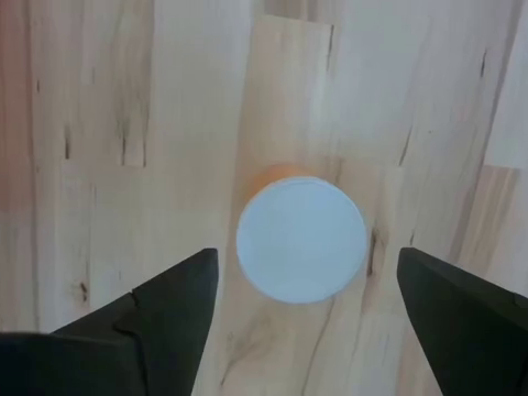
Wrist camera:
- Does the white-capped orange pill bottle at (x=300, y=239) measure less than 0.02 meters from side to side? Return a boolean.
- False
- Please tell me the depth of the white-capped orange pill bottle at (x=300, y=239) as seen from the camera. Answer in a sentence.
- The distance from the camera to the white-capped orange pill bottle at (x=300, y=239) is 12.0 centimeters.
